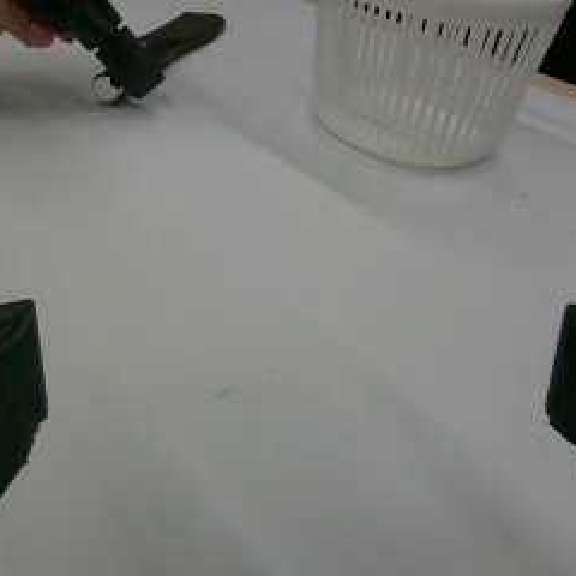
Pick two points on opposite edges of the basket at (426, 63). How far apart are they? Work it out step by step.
Real size ≈ 12.2 cm
Opposite edges: (313, 82), (529, 82)
Apparent size = 529 - 313 = 216 px
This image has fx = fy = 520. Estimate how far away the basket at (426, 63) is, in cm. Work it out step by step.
Distance from the camera = focal length × real size / apparent size = 520 × 12.2 / 216 = 29.4 cm
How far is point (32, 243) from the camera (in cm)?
24.5
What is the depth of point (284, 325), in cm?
21.3
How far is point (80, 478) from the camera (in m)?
0.16
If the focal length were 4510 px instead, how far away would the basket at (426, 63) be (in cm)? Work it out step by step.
Distance from the camera = focal length × real size / apparent size = 4510 × 12.2 / 216 = 254.7 cm
